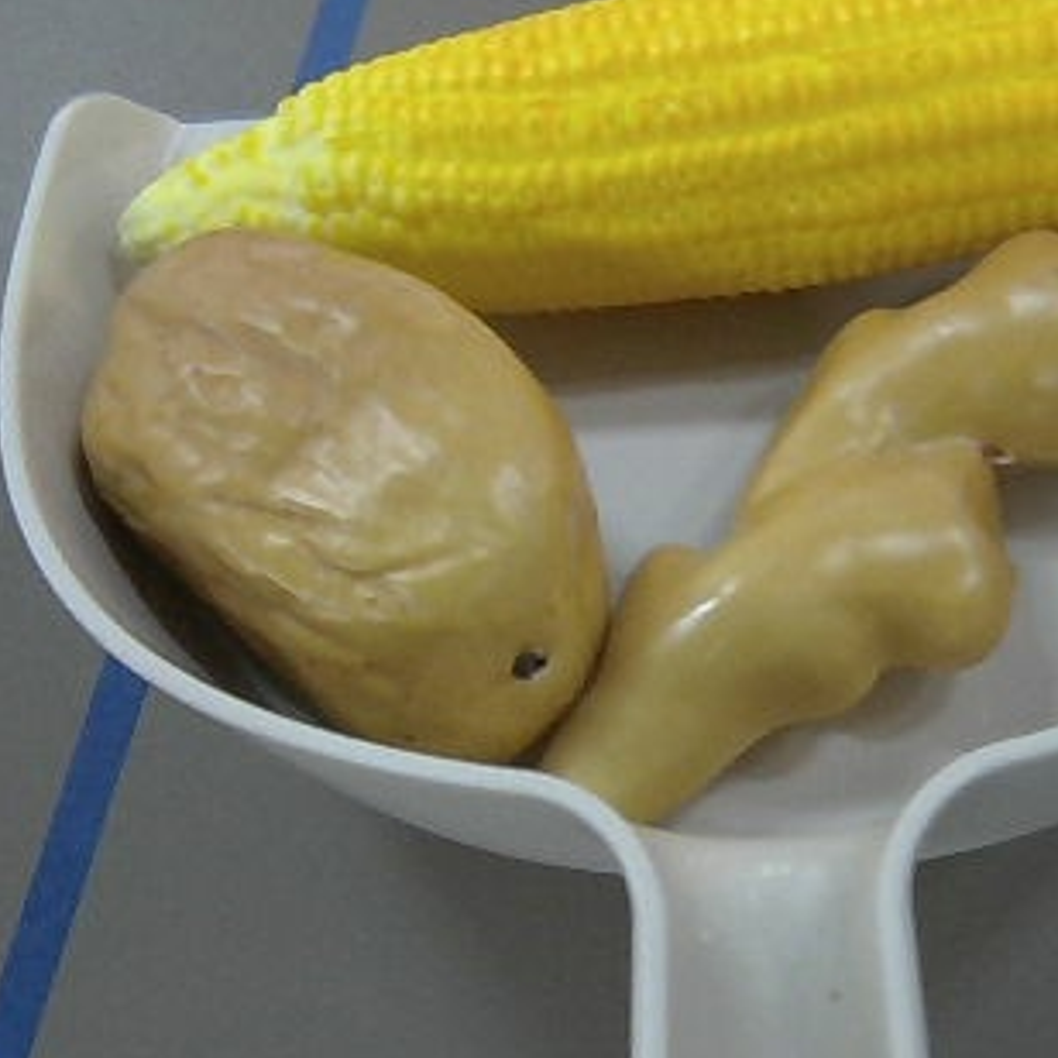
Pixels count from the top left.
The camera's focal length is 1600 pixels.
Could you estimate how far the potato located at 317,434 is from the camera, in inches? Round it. Roughly 8 in.
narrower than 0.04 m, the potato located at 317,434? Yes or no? No
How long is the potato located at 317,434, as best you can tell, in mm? Approximately 84 mm.
